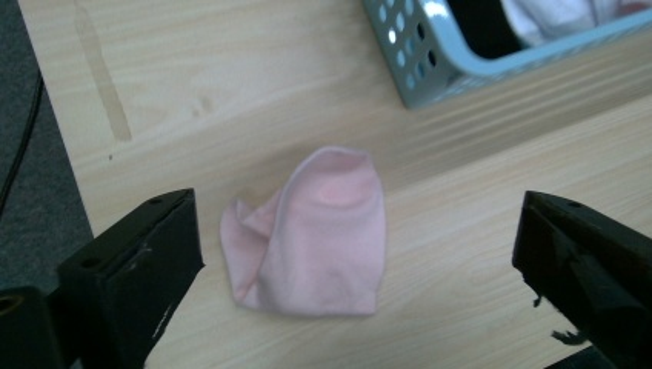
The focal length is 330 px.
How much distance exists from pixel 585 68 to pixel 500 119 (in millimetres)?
82

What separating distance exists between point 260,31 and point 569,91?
0.737 ft

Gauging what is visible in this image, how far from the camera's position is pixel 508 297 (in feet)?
0.727

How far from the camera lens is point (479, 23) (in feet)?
0.734

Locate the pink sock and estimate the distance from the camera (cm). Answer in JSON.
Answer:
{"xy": [311, 234], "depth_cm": 18.8}

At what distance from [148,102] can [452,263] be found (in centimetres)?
21.8

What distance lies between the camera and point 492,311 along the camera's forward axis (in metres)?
0.219

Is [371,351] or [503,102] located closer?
[371,351]

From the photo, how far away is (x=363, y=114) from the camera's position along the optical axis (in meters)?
0.219

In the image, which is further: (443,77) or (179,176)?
(179,176)

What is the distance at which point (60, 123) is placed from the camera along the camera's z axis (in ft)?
0.635

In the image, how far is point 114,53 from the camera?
0.658 ft

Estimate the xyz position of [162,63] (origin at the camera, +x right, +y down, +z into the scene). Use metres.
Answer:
(-0.100, -0.074, 0.204)

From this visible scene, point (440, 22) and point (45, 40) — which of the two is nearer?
point (440, 22)

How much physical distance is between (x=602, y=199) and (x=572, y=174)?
0.028 meters

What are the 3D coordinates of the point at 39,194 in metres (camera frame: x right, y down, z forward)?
(-0.657, 0.025, 0.760)

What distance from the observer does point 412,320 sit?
0.212 m

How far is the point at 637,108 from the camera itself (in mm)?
248
